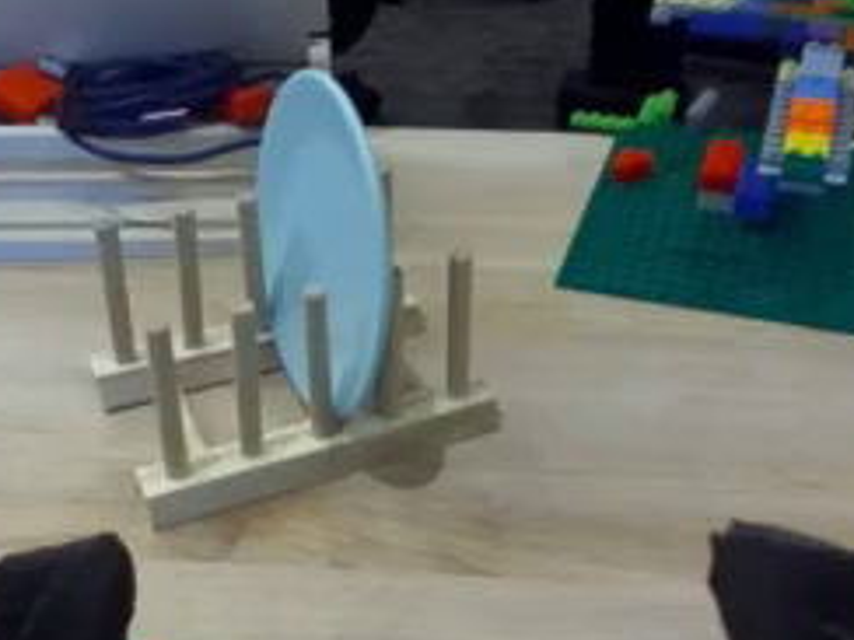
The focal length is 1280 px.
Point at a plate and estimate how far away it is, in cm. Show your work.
Pixel: (323, 232)
Endpoints: (307, 71), (343, 419)
Apparent span = sqrt((343 - 307)^2 + (419 - 71)^2) = 350 px
Physical span: about 11.2 cm
Distance = focal length * physical span / apparent span = 1280 * 11.2 / 350 = 41.0 cm
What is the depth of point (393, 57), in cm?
277.0
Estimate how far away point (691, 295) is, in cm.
52.0
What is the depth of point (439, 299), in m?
0.524
